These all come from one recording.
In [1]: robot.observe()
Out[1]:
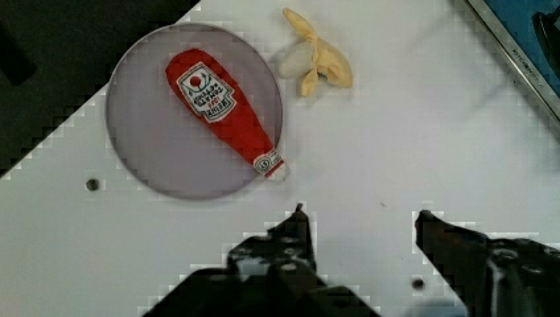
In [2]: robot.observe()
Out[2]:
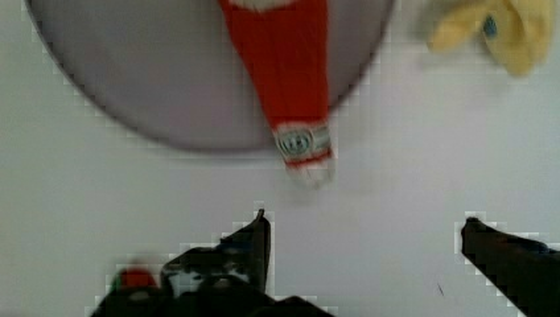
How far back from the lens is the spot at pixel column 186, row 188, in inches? 11.5 inches
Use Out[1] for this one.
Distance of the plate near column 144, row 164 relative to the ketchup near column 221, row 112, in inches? 5.3 inches
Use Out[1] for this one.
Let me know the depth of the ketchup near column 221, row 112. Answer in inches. 20.9 inches
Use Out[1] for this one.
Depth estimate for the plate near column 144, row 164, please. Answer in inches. 22.2 inches
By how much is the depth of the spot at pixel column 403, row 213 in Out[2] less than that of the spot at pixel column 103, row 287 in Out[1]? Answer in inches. 11.0 inches
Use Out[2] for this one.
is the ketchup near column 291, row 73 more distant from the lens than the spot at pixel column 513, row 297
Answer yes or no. yes
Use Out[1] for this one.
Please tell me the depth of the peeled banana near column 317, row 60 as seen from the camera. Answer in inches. 21.8 inches
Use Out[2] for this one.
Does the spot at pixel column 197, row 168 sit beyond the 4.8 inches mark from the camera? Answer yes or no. yes
